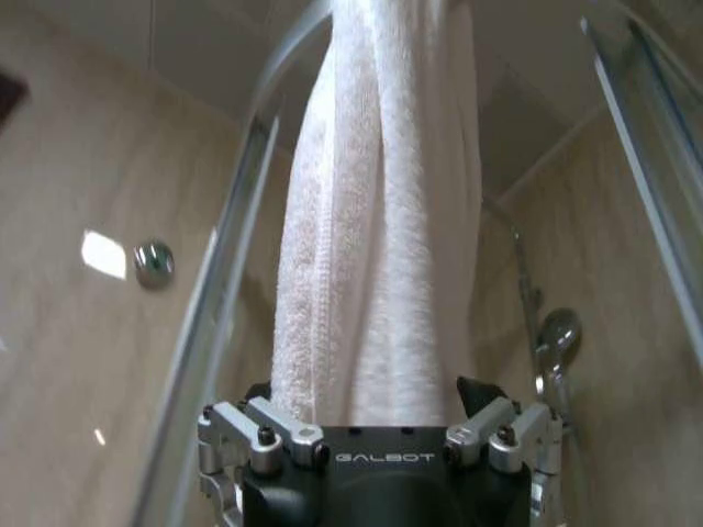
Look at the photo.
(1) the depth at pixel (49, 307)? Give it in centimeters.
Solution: It's roughly 77.1cm from the lens.
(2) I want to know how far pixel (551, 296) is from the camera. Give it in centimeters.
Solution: Looks like 100.6cm.
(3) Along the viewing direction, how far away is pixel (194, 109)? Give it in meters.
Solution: 1.121m, roughly.
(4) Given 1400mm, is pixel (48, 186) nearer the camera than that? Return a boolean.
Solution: True
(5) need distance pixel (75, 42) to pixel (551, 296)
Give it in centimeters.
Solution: Straight line: 144.0cm.
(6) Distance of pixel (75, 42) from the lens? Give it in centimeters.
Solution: Roughly 100.2cm.
